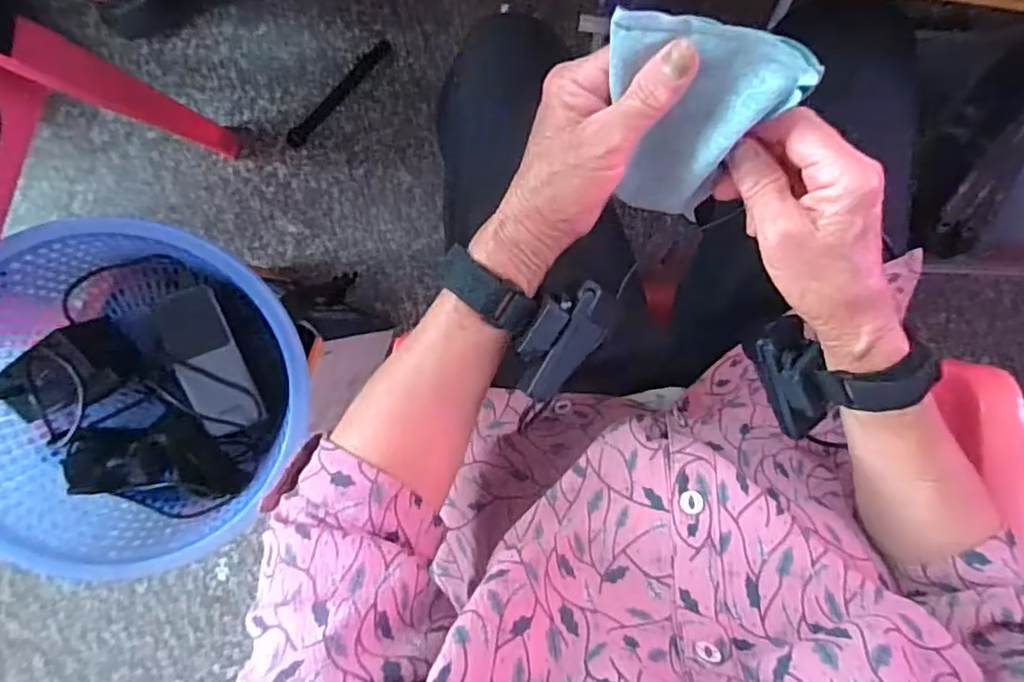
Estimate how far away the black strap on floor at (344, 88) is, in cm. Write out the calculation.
Endpoints: (389, 41), (287, 148)
True size ≈ 21.4 cm
Size in pixels = sqrt((389 - 287)^2 + (148 - 41)^2) = 148 px
Focal length ≈ 620 px
Depth = focal length * true size / size in pixels = 620 * 21.4 / 148 = 89.6 cm
